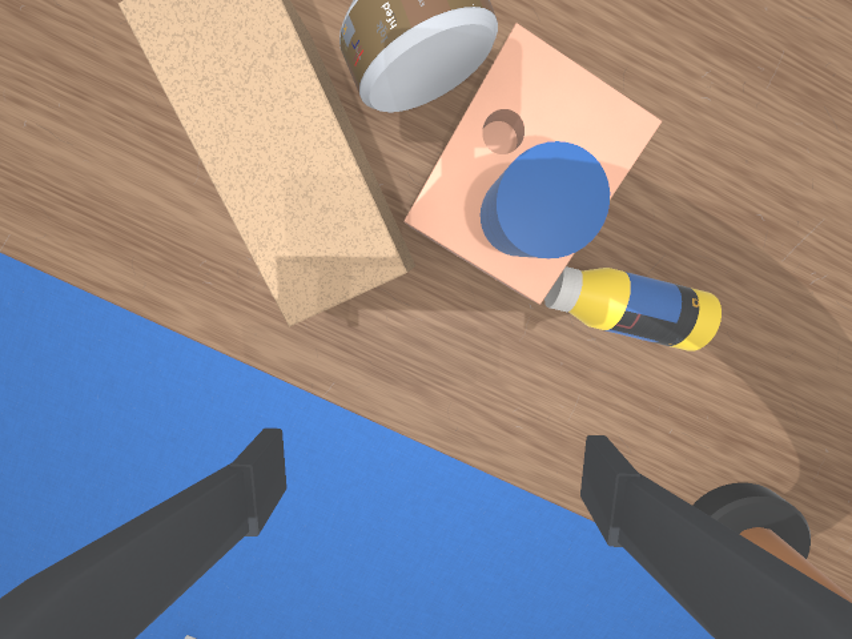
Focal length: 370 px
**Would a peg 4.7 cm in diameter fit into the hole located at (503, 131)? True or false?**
false

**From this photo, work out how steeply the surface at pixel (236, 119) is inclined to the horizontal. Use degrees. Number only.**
0

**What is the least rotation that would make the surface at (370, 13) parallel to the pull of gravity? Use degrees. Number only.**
59

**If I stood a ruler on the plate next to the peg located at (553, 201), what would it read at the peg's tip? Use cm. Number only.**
5.9

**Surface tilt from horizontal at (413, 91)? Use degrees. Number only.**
90

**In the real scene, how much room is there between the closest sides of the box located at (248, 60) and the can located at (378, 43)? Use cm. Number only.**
1.4

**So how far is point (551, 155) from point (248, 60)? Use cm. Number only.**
14.8

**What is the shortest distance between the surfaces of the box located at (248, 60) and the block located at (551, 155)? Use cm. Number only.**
0.8

